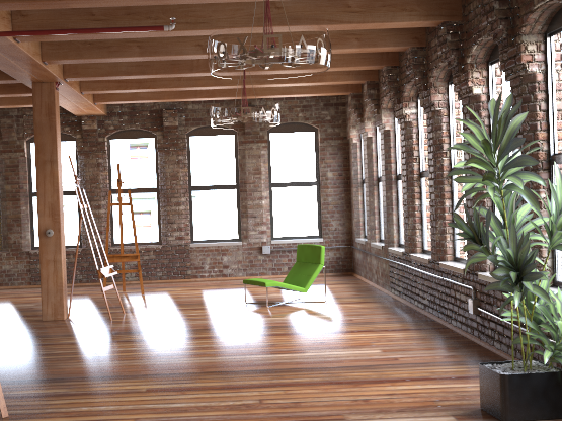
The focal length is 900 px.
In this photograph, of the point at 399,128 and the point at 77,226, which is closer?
the point at 399,128

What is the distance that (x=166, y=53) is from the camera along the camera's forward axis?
33.0 feet

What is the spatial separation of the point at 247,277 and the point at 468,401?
1022cm

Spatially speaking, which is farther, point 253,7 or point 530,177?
point 253,7

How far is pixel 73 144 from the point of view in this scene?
16.4 metres

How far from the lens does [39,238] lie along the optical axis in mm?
11399

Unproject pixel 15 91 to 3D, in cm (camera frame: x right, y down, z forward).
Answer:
(-384, -172, 1279)

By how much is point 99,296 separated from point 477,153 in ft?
31.6

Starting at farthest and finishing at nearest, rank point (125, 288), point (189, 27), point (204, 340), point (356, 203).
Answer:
1. point (356, 203)
2. point (125, 288)
3. point (204, 340)
4. point (189, 27)

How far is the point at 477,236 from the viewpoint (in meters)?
5.97

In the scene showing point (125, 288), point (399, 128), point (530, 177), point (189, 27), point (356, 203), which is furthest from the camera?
point (356, 203)

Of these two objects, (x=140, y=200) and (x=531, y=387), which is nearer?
(x=531, y=387)

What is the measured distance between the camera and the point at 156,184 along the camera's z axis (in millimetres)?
16489

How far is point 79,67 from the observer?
11417 millimetres

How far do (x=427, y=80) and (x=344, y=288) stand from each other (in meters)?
4.80

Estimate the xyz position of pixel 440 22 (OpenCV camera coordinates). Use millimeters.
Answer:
(1554, -1831, 8869)

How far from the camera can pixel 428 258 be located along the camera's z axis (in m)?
10.7

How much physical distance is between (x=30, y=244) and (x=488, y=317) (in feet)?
33.3

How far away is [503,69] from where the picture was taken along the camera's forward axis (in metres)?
7.65

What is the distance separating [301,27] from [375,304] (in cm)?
708

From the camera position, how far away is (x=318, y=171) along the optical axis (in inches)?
656

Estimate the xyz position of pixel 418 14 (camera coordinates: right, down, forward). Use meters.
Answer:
(1.32, -1.89, 8.77)

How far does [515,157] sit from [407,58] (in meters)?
4.96
